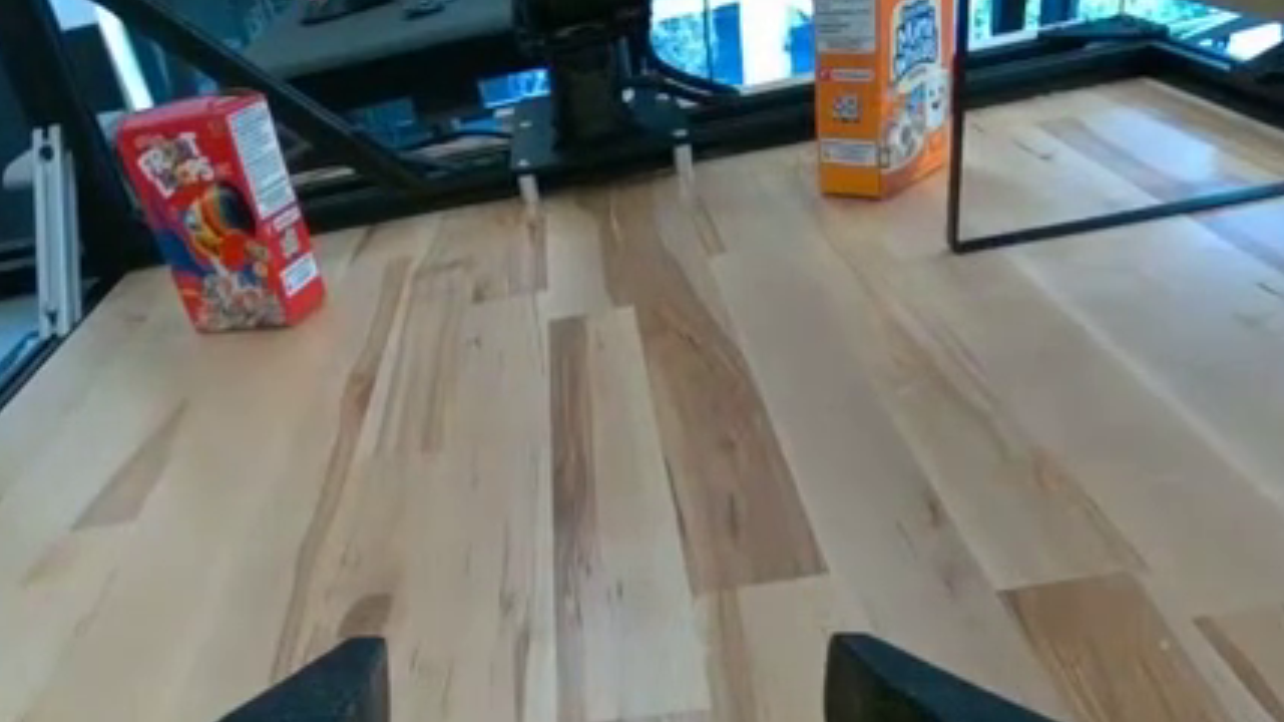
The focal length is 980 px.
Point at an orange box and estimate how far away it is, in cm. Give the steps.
Position in the image: (912, 49)
Endpoints: (816, 81), (948, 81)
Size in pixels = 948 - 816 = 132 px
Actual size: about 7.7 cm
Distance = focal length * actual size / size in pixels = 980 * 7.7 / 132 = 57.2 cm
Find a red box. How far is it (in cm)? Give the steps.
Position in the image: (202, 163)
Endpoints: (184, 101), (257, 327)
Size in pixels = sqrt((257 - 184)^2 + (327 - 101)^2) = 237 px
Actual size: about 12.6 cm
Distance = focal length * actual size / size in pixels = 980 * 12.6 / 237 = 52.1 cm
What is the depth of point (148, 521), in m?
0.419
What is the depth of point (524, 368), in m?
0.471
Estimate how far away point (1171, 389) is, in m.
0.354
